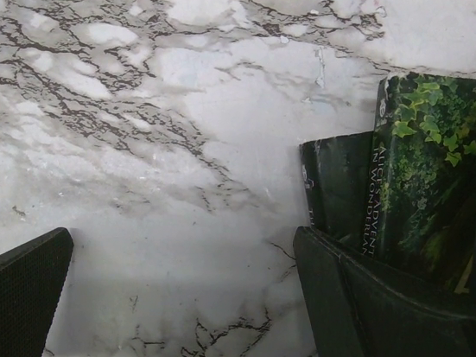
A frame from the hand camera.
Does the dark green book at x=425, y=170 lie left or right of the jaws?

right

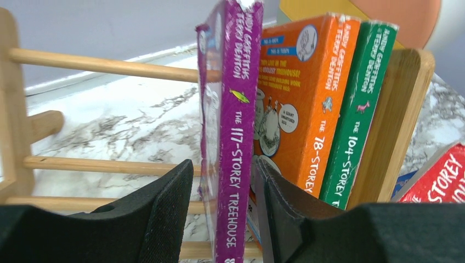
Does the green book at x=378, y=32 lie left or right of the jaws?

right

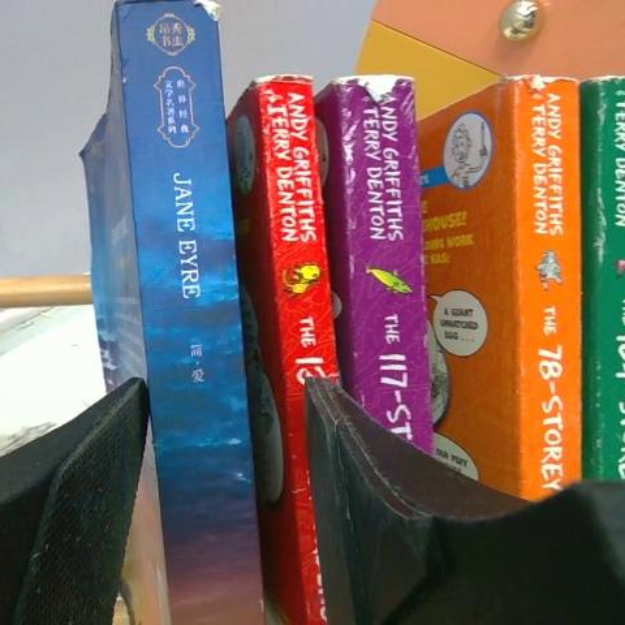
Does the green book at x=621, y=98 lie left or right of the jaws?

right

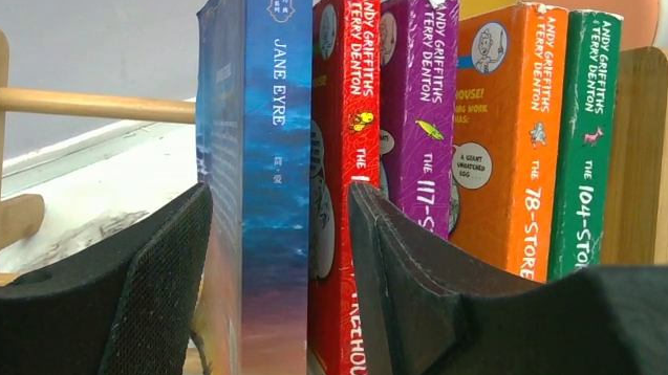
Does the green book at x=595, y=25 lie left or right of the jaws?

right

